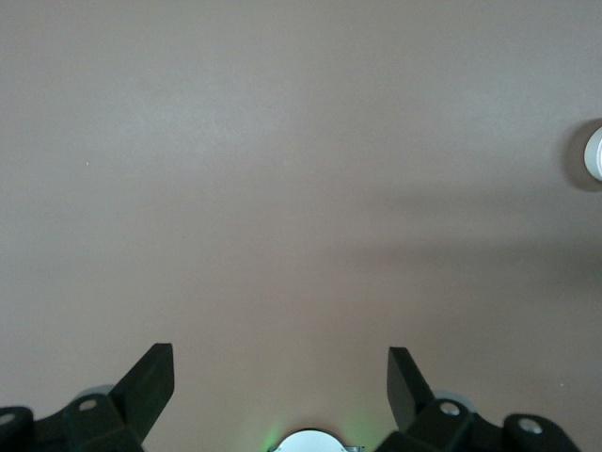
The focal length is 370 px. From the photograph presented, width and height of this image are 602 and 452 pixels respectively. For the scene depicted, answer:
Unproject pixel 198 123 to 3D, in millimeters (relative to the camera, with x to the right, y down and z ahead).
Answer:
(-177, -178, 609)

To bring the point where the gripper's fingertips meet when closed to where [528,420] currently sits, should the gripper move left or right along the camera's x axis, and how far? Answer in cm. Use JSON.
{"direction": "right", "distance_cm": 7.1}

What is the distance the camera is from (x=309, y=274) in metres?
0.651

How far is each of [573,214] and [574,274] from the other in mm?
108

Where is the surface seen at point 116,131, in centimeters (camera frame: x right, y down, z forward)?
(-31.9, -16.7, 61.5)

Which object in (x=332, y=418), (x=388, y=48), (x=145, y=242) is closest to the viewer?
(x=388, y=48)

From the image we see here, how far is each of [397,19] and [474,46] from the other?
0.131m

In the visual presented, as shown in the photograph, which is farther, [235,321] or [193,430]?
[193,430]

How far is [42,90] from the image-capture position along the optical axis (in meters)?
0.605

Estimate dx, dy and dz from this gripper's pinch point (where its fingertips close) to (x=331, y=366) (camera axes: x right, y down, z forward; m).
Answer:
(0.062, 0.194, 0.519)

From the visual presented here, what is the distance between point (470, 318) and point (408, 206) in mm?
238

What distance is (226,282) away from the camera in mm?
659

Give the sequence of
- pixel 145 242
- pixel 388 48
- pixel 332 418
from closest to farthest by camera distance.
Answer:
pixel 388 48, pixel 145 242, pixel 332 418

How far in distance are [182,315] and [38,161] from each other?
367mm

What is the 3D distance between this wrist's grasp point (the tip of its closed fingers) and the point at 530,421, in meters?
0.098

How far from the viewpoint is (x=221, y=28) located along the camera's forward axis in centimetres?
58.0

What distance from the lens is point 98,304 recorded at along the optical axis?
0.673 meters

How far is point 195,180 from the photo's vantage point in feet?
2.055

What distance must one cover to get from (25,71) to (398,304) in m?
0.748

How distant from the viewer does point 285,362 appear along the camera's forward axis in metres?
0.684

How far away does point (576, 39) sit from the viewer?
1.870 ft

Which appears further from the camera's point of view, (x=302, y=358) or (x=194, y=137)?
(x=302, y=358)

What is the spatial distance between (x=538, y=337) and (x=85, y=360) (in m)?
0.853

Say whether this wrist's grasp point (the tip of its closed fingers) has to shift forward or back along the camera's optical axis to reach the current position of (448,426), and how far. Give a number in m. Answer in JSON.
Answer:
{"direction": "back", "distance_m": 0.064}

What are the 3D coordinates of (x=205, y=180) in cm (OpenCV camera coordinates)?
(-16.9, -8.5, 62.6)

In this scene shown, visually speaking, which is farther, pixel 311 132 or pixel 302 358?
pixel 302 358

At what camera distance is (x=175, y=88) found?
1.966 feet
